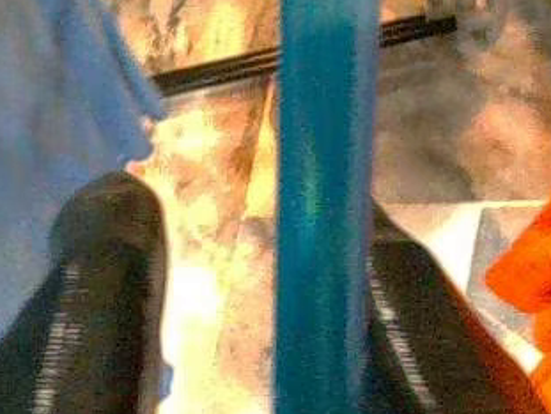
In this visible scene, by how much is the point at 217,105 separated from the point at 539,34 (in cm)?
39.4

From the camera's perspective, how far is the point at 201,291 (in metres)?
0.786

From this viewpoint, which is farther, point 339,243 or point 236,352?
point 236,352

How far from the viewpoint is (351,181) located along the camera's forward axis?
2.40 inches

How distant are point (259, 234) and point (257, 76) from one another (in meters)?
0.192

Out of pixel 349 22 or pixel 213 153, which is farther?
pixel 213 153

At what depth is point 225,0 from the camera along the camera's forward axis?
0.893 meters

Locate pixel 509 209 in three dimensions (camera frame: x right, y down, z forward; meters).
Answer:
(0.255, 0.003, 0.844)

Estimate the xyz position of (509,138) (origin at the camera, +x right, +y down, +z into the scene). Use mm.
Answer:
(263, -78, 871)

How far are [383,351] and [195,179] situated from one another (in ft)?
2.502

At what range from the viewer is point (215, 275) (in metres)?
0.792

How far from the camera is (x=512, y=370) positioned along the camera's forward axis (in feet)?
0.224

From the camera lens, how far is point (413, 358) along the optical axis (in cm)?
6.8

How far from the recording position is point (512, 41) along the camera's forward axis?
0.907 m

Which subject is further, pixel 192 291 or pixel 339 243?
pixel 192 291

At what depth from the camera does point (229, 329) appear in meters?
0.775

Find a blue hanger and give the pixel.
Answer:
(326, 191)

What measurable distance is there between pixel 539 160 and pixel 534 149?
0.014 m
